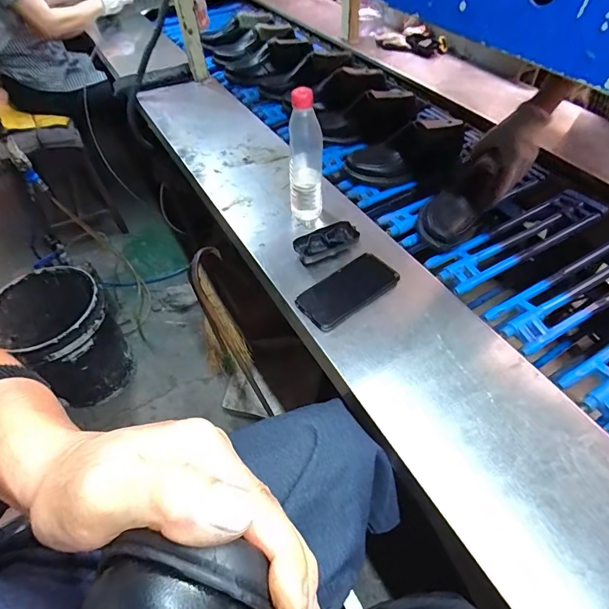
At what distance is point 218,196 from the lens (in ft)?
2.70

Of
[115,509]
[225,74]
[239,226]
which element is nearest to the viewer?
[115,509]

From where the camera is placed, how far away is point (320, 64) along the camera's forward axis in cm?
120.3

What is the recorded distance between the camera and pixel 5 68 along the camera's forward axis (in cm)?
146.2

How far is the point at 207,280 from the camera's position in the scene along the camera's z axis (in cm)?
148.4

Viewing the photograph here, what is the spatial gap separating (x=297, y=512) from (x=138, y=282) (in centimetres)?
153.9

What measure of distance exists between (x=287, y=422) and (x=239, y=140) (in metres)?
0.74

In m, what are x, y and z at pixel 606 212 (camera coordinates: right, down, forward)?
(0.618, -0.188, 0.825)

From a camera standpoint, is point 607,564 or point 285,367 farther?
point 285,367

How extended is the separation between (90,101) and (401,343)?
1.68 meters

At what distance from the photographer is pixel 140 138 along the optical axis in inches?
49.23

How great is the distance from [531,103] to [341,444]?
29.03 inches

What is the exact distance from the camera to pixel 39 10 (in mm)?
1361

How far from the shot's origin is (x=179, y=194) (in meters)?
1.81

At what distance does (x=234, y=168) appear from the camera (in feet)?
2.95

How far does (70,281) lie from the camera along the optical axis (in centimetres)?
127.6

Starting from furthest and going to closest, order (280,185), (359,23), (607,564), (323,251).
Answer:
(359,23)
(280,185)
(323,251)
(607,564)

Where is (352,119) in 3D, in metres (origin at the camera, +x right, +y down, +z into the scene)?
(0.123, -0.474, 1.031)

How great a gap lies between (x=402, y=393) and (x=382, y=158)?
1.873ft

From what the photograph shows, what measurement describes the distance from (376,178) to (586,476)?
674 millimetres

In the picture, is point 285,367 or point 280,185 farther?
point 285,367

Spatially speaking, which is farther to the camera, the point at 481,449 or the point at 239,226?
the point at 239,226

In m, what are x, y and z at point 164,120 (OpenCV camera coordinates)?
(-0.364, -0.476, 1.044)
